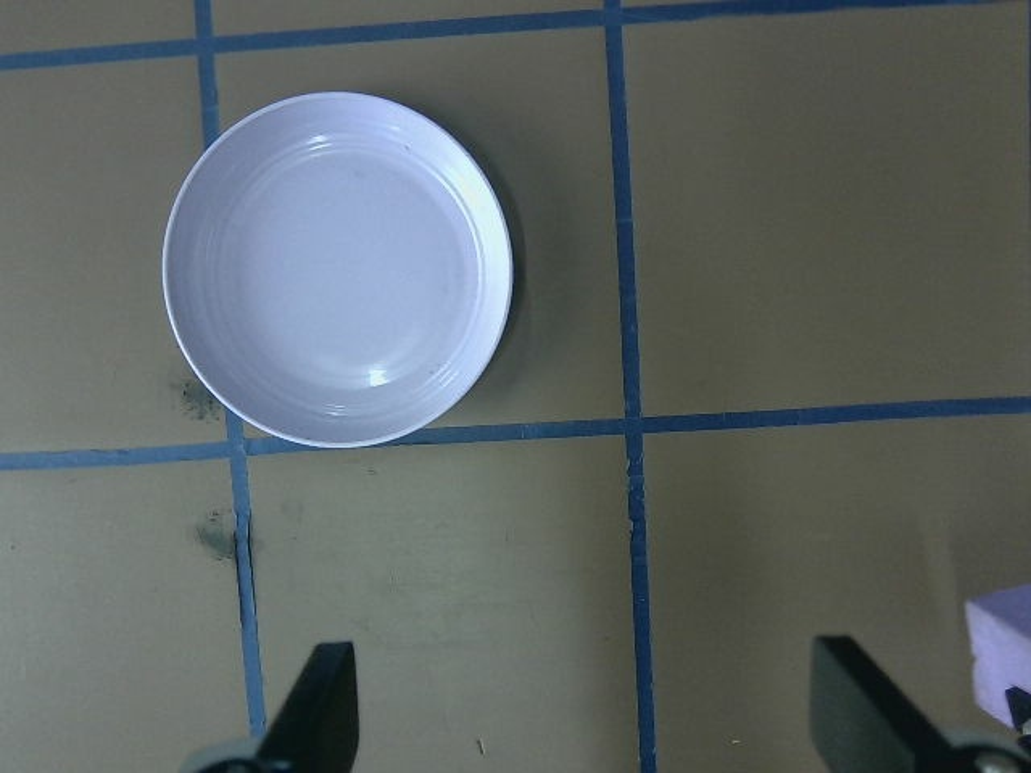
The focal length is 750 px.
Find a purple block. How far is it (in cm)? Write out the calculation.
Pixel: (996, 615)
Edges: (998, 591), (998, 720)
Span in pixels = 720 - 591 = 129 px
Physical span ~ 7.4 cm
Depth = focal length * physical span / span in pixels = 750 * 7.4 / 129 = 43.0 cm
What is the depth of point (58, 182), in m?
0.446
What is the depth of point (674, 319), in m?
0.439
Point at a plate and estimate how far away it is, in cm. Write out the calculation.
Pixel: (339, 258)
Edges: (337, 94), (337, 446)
Span in pixels = 446 - 94 = 352 px
Physical span ~ 19.7 cm
Depth = focal length * physical span / span in pixels = 750 * 19.7 / 352 = 42.0 cm
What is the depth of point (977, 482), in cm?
43.9
